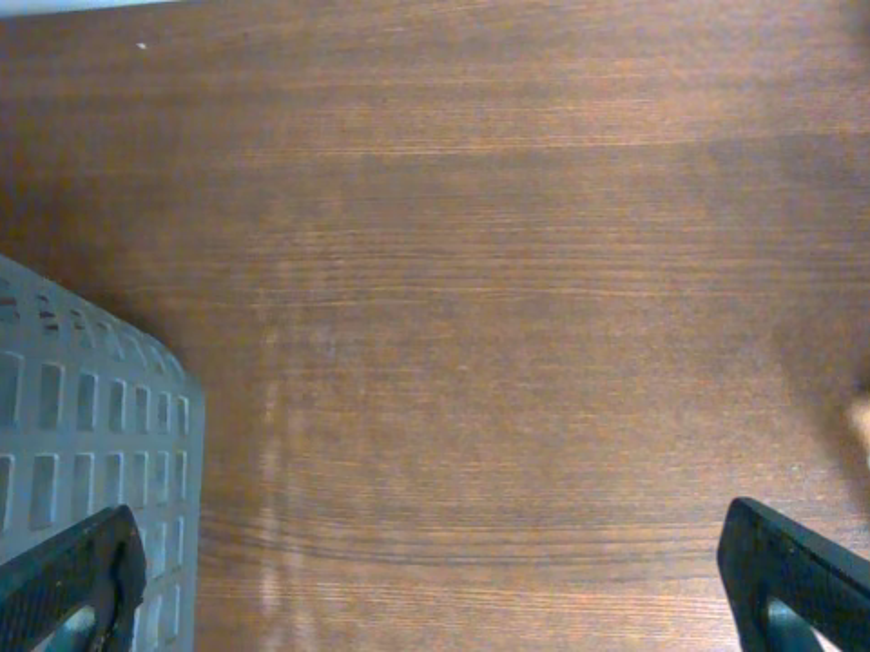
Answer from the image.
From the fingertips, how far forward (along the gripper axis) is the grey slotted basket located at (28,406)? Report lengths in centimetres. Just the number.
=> 11.2
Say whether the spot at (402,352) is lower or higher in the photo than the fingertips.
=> higher
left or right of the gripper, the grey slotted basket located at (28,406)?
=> left
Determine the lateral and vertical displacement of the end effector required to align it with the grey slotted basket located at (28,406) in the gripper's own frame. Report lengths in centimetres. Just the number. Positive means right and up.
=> (-15.2, -5.0)
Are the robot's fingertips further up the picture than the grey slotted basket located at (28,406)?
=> no
